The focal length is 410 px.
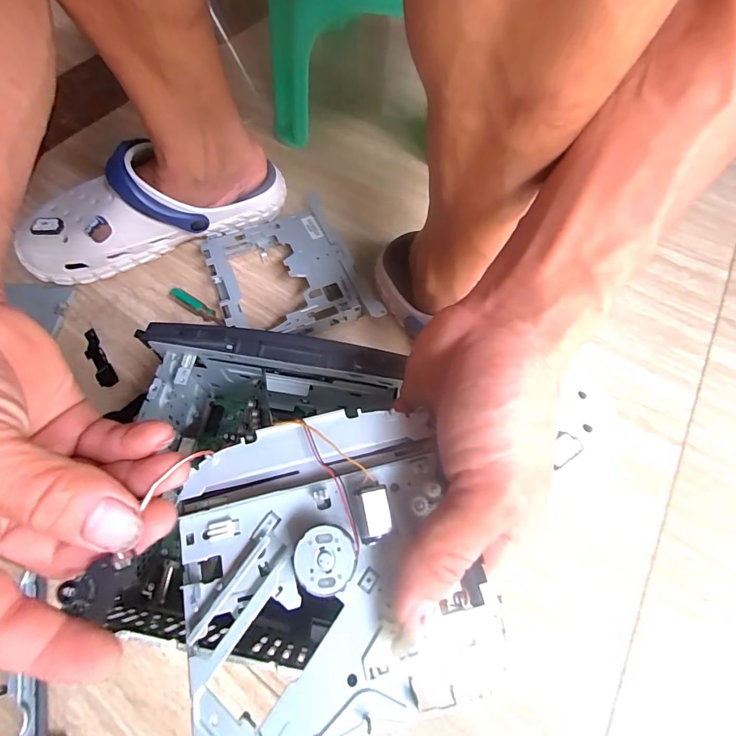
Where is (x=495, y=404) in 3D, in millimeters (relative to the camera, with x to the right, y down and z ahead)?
(46, 12, 158)

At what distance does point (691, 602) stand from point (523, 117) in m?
0.367

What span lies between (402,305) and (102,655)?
30.1cm

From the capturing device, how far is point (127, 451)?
0.173 meters

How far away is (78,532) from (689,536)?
42.2 centimetres

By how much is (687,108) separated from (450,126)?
97mm

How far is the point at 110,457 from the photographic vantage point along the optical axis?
0.176 metres

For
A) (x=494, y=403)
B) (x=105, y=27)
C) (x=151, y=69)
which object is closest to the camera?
(x=494, y=403)

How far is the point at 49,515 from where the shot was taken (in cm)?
13.8

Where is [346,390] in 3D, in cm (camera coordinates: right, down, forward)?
(-1.7, 1.4, 29.7)

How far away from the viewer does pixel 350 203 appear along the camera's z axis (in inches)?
19.61

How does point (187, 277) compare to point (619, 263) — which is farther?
point (187, 277)

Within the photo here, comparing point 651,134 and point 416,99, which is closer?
point 651,134

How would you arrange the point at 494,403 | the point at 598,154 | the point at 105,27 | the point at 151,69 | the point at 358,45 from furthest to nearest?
the point at 358,45
the point at 151,69
the point at 105,27
the point at 598,154
the point at 494,403

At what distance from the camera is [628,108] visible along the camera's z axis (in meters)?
0.180

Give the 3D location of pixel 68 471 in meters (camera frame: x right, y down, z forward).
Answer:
(-0.108, 0.036, 0.145)

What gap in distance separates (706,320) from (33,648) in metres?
0.594

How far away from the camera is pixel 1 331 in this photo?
0.162 meters

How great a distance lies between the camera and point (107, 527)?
14.8 centimetres

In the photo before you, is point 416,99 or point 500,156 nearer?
point 500,156

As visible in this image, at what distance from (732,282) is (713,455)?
22.6 centimetres

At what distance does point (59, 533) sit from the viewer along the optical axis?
0.468 ft

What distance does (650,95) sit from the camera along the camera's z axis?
0.176 meters
